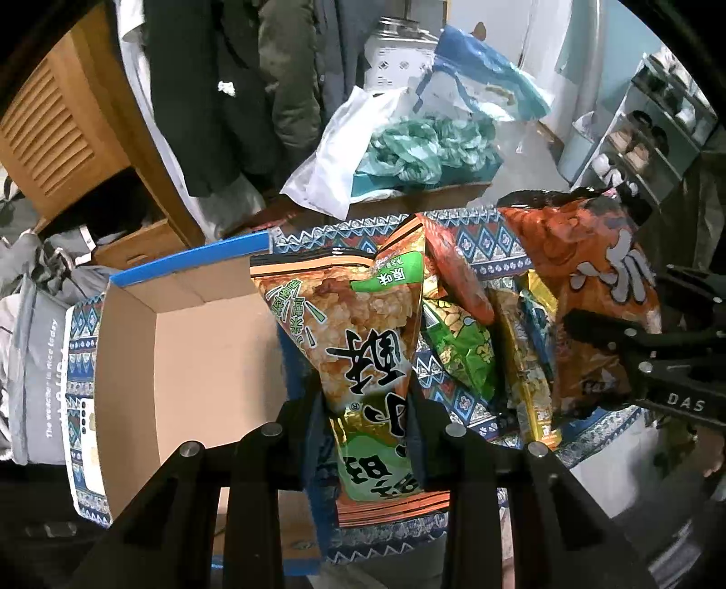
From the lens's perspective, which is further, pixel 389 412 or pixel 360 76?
pixel 360 76

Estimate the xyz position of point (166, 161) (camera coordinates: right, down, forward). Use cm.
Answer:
(-42.3, -31.2, 43.4)

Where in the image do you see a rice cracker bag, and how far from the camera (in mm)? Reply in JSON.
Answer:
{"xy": [359, 326], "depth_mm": 99}

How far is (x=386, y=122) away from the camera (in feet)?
1.431

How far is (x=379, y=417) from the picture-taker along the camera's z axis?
0.098 metres

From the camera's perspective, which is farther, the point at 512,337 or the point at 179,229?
the point at 179,229

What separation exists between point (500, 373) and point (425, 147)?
370mm

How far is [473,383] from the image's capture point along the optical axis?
253 millimetres

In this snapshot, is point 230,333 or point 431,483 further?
point 230,333

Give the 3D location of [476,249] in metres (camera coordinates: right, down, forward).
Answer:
(0.168, -0.082, 0.375)

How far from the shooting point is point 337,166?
1.416 ft

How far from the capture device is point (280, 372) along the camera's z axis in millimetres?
306

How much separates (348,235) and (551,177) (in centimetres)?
129.1

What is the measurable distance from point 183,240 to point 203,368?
0.556 m

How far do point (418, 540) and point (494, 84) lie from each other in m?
0.665

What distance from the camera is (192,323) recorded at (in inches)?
12.88

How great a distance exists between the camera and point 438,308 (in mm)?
276

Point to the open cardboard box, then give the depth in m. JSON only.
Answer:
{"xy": [191, 354], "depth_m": 0.311}

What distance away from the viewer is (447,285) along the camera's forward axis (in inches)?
11.51
